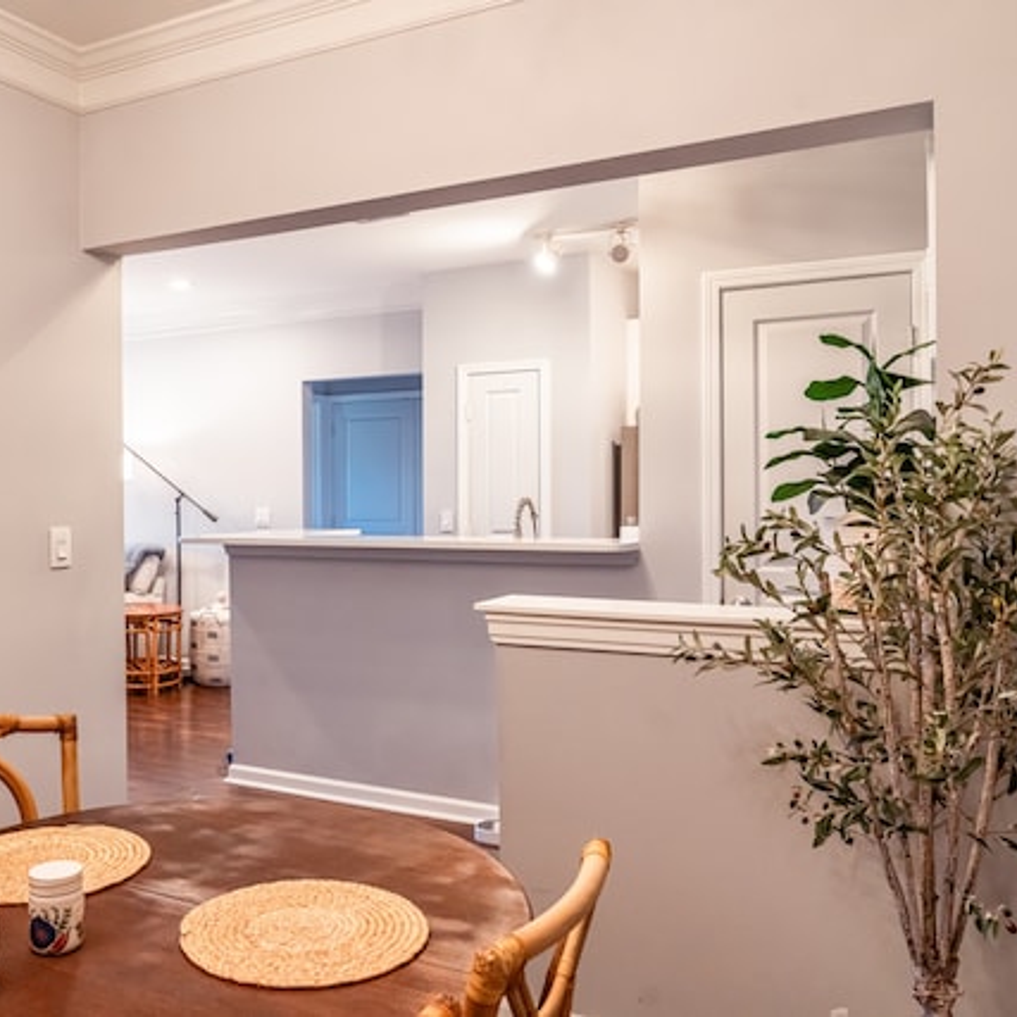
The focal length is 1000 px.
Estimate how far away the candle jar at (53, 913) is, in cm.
117.9
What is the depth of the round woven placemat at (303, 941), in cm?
122.9
